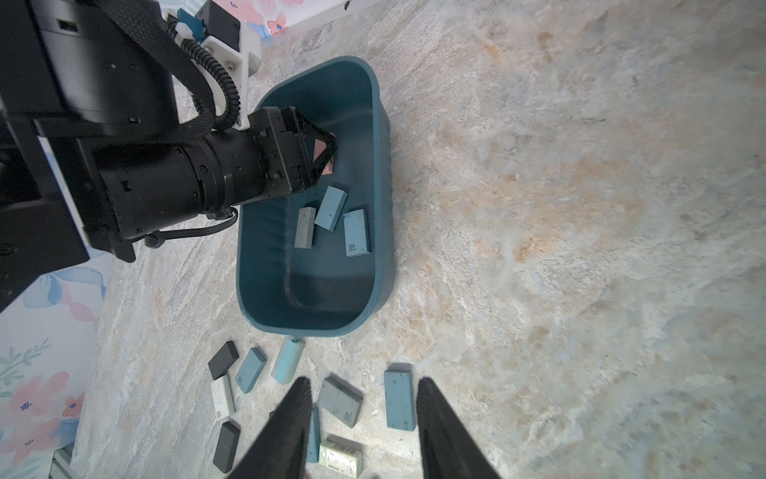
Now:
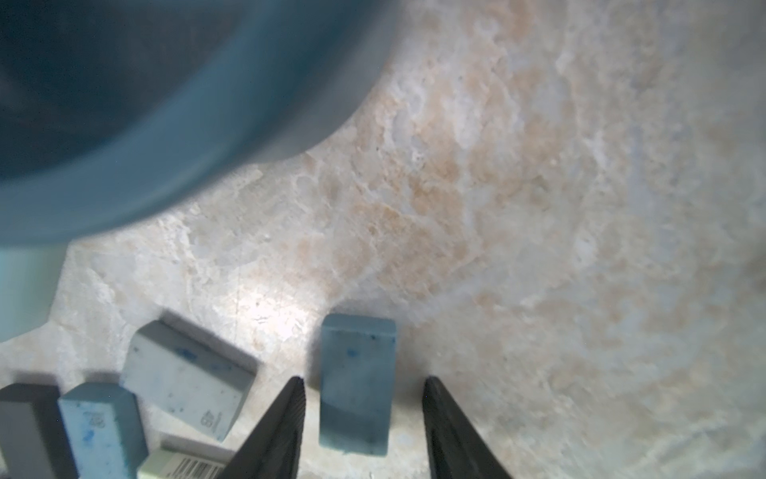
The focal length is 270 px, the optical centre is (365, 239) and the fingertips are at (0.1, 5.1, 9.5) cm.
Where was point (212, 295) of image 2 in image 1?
[347, 365]
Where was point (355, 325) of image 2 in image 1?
[394, 371]
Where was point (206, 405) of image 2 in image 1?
[346, 409]
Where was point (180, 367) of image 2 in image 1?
[337, 392]
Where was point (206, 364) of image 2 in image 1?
[346, 392]
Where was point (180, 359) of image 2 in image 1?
[338, 389]
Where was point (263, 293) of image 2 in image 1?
[364, 363]
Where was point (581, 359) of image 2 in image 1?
[483, 383]
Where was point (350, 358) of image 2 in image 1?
[394, 384]
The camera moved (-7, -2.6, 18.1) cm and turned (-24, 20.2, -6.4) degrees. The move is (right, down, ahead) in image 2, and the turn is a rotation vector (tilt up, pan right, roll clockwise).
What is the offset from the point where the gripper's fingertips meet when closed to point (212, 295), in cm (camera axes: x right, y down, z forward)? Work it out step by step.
In image 1: (347, 365)
Lens distortion: small, but non-square pixels can throw off triangulation
Depth ≈ 10.0 cm
Right of the camera ≈ -5.7 cm
Down from the camera ≈ 1.9 cm
Offset = (right, down, depth) - fingertips = (-5.7, 1.9, 10.0) - (0.1, 5.1, 9.5) = (-5.8, -3.2, 0.5) cm
Between the fingers? no
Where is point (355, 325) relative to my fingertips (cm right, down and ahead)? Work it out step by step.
In image 1: (394, 371)
Lens distortion: small, but non-square pixels can throw off triangulation
Depth ≈ 8.9 cm
Right of the camera = (x - centre x) * depth / focal length = (355 - 365) * 8.9 / 270 = -0.3 cm
Down from the camera = (y - centre y) * depth / focal length = (325 - 239) * 8.9 / 270 = 2.8 cm
Offset = (right, down, depth) - fingertips = (-0.3, 2.8, 8.9) - (0.1, 5.1, 9.5) = (-0.4, -2.3, -0.6) cm
Between the fingers? no
